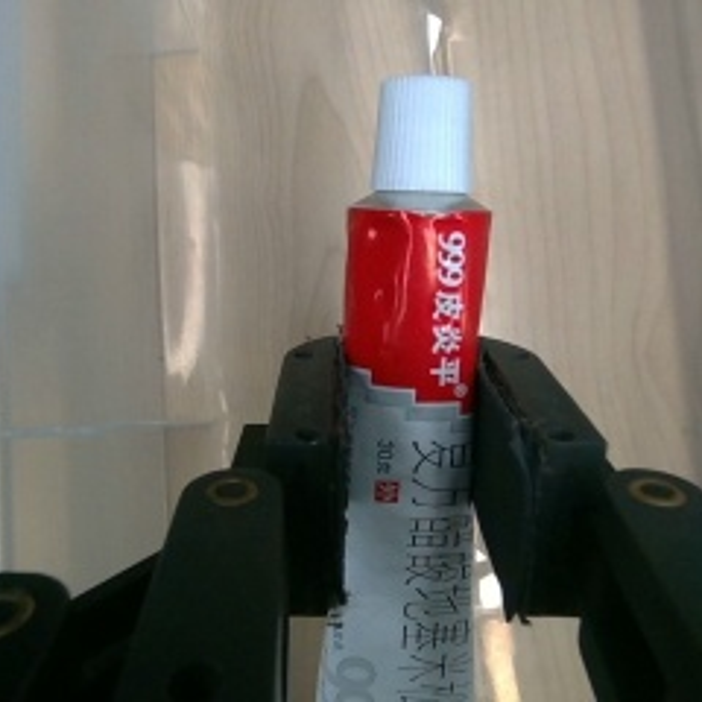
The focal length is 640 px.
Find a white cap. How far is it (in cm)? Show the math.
Location: (422, 165)
Edge pixels: (421, 77), (421, 191)
Apparent size = 191 − 77 = 114 px
True size ≈ 1.6 cm
Depth = focal length × true size / apparent size = 640 × 1.6 / 114 = 9.0 cm
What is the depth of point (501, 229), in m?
0.204
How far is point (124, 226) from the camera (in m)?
0.203
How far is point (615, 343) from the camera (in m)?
0.200
